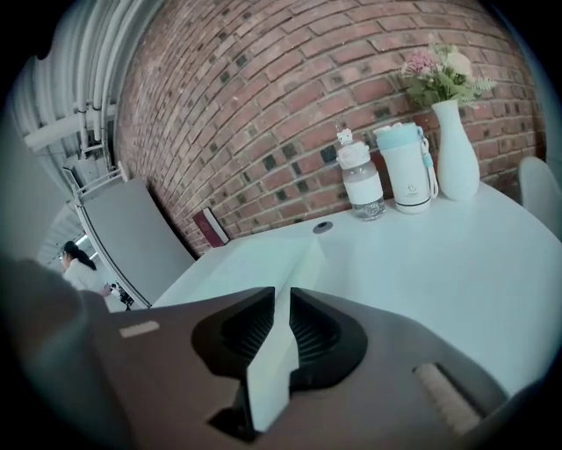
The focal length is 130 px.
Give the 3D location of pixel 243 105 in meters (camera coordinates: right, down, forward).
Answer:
(-0.122, -0.357, 0.323)

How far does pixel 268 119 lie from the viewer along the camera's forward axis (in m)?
0.33

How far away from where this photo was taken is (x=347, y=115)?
0.842 ft

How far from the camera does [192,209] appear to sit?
2.294 feet

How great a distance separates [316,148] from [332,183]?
10.7 cm

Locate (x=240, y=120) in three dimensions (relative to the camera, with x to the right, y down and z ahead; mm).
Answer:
(-138, -323, 353)

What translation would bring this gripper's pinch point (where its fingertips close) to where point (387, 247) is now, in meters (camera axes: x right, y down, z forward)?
(0.186, -0.008, 0.083)

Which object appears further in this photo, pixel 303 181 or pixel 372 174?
pixel 303 181

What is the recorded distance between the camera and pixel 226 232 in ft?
2.21

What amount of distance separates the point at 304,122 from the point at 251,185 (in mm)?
275

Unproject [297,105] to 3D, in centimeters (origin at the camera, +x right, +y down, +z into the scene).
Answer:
(3.7, -30.9, 28.2)

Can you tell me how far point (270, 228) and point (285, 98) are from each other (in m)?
0.45

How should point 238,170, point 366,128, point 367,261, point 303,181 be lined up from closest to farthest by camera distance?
point 367,261, point 366,128, point 303,181, point 238,170

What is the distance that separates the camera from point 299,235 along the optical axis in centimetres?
38.3

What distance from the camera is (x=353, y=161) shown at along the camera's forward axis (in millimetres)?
222

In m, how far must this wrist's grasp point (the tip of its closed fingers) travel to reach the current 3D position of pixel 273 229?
0.42

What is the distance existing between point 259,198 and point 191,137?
1.342 ft

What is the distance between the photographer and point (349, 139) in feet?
0.73

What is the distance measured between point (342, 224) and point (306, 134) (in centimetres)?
25.9

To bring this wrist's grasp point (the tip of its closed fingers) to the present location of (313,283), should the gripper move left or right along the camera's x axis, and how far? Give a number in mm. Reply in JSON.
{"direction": "right", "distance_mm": 56}

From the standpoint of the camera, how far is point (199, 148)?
460mm

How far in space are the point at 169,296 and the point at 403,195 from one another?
89.1cm

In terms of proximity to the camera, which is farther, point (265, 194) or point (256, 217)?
point (256, 217)

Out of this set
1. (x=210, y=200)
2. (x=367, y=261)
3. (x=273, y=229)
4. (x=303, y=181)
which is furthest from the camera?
(x=210, y=200)

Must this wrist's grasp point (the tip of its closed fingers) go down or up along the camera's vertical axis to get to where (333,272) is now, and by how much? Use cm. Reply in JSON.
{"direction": "down", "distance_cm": 3.5}

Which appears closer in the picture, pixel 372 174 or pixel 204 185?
pixel 372 174

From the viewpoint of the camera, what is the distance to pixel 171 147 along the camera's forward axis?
510 mm
